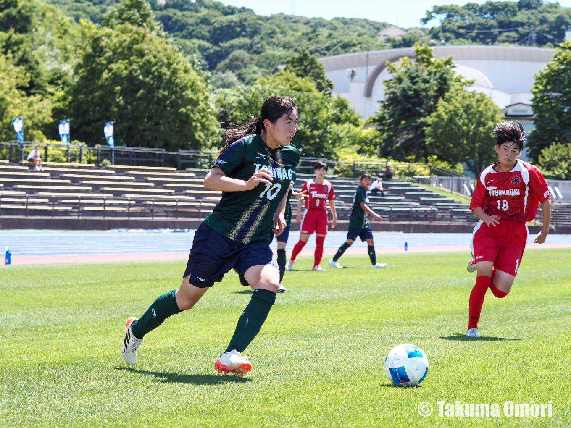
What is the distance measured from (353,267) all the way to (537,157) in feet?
147

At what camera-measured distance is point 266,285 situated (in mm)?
4387

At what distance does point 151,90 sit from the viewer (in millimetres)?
45091

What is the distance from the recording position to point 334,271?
544 inches

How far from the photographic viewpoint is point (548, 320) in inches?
285

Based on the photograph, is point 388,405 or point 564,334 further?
point 564,334

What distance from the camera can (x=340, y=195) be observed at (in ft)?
116

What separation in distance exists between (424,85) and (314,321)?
180 feet

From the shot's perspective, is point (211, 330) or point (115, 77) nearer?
point (211, 330)

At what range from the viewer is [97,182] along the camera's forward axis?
101 feet

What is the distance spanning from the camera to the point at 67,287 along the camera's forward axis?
10421 mm

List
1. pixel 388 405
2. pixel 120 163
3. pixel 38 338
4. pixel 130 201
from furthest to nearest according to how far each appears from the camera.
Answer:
pixel 120 163 > pixel 130 201 > pixel 38 338 > pixel 388 405

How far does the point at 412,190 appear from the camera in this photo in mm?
38252

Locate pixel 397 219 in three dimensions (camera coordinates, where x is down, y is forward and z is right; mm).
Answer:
(303, 33252, 5783)

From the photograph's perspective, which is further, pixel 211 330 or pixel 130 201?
pixel 130 201

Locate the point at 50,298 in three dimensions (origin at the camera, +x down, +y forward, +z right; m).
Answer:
(1.19, 9.08, -3.31)

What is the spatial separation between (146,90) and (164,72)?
70.5 inches

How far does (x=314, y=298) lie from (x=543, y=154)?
46.3 meters

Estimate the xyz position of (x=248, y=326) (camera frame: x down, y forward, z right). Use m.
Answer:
(0.75, 4.30, -0.25)

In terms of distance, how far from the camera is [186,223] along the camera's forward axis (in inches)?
1092

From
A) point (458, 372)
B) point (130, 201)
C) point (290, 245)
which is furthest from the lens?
point (130, 201)

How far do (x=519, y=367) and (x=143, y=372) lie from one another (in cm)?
271

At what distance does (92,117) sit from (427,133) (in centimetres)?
2665
